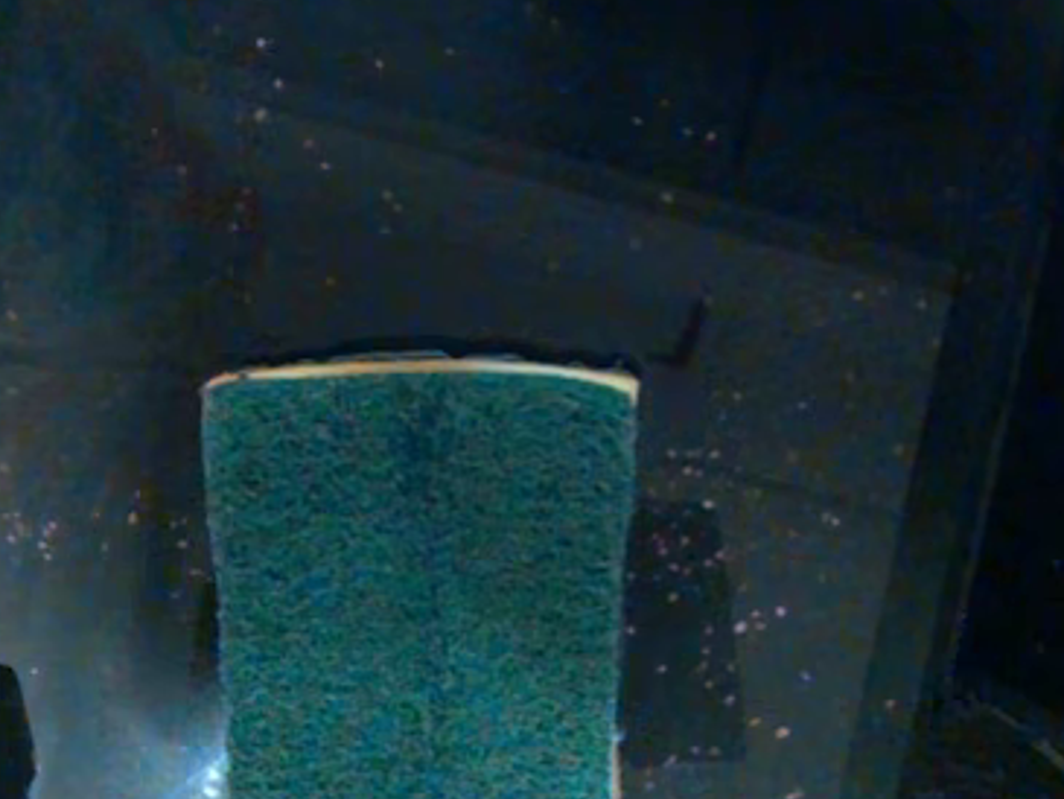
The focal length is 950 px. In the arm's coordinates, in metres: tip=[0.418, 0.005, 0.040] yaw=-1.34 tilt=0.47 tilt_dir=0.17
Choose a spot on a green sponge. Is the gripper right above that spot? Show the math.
Green sponge: pixel (418, 476)
Spot straight below the gripper: (458, 663)
Error right in the image ≈ -0.005 m
Error up in the image ≈ 0.023 m
Image right, in the arm's axes = (cos(yaw), sin(yaw)) = (cos(-1.34), sin(-1.34)) = (0.229, -0.973)
Image up, in the arm's axes = (-sin(yaw), cos(yaw)) = (0.973, 0.229)
Move = error right × image right + error up × image up = -0.005 × (0.229, -0.973) + 0.023 × (0.973, 0.229) = (0.021, 0.010) m
Goal = tip + move = (0.418, 0.005) + (0.021, 0.010) = (0.439, 0.015) m
Distance to move = √(0.021² + 0.010²) = 0.023 m
Lined up (within 0.02 m)? 0.023 ≥ 0.02, so no
